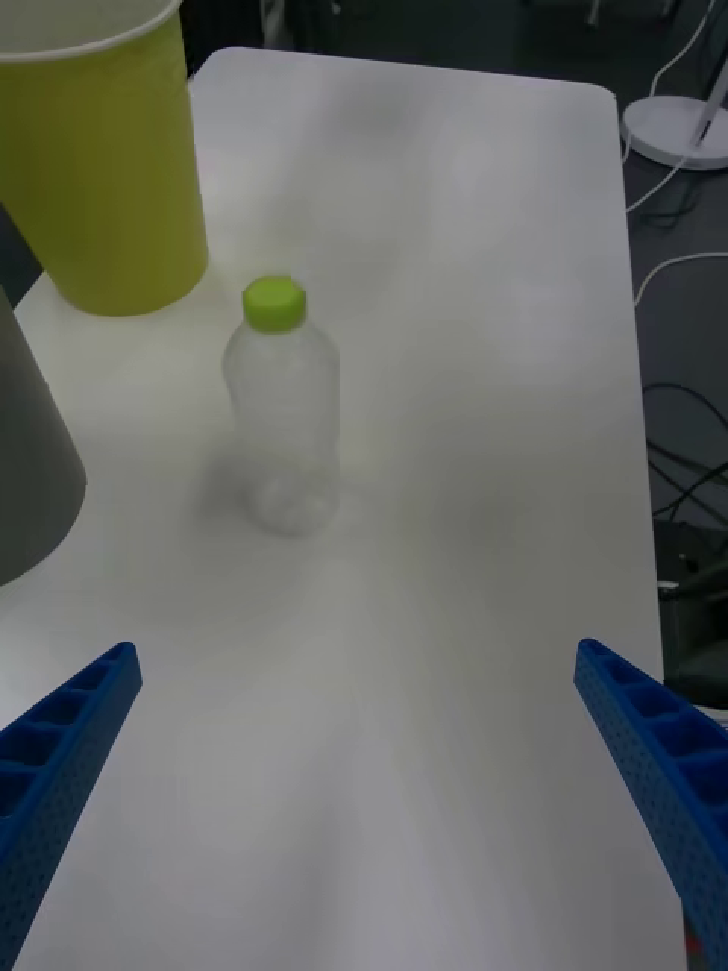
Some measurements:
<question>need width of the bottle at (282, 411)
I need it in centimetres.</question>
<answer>about 6.4 cm</answer>
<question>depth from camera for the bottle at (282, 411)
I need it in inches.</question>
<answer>about 12.9 in</answer>
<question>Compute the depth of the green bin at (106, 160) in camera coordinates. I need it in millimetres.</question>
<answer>about 447 mm</answer>
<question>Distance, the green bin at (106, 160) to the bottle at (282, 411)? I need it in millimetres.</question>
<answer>about 281 mm</answer>
